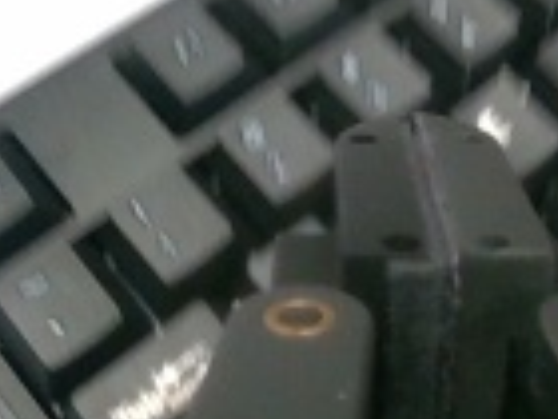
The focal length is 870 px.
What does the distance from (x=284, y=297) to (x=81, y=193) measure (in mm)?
55

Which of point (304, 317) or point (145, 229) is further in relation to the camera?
point (145, 229)

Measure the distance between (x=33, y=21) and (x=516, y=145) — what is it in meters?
0.091

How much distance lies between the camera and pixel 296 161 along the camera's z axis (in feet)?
0.413

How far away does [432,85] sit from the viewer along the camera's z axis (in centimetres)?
13.5

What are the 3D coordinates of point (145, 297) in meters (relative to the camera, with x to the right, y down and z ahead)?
(-0.018, 0.012, 0.121)

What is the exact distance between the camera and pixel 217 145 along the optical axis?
0.128 m

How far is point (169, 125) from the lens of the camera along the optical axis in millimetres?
135

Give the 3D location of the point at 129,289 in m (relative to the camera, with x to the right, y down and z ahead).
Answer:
(-0.020, 0.011, 0.122)

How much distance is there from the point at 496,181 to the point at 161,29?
6.5 cm

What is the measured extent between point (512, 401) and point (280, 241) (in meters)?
0.032

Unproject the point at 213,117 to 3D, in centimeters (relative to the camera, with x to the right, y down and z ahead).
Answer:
(-1.0, -1.4, 13.4)

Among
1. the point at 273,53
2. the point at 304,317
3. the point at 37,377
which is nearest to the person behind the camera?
the point at 304,317

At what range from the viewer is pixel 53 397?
0.377 ft

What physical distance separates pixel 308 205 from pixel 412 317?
0.145 ft

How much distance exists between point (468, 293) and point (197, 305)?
0.152 feet

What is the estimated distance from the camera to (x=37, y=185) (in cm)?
12.9

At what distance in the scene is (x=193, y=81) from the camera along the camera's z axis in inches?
5.23

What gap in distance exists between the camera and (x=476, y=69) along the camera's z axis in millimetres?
134

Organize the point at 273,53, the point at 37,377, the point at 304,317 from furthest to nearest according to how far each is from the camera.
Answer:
the point at 273,53 → the point at 37,377 → the point at 304,317

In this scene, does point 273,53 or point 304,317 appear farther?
point 273,53

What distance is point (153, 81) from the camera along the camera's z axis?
135mm

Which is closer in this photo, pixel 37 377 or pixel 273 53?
pixel 37 377
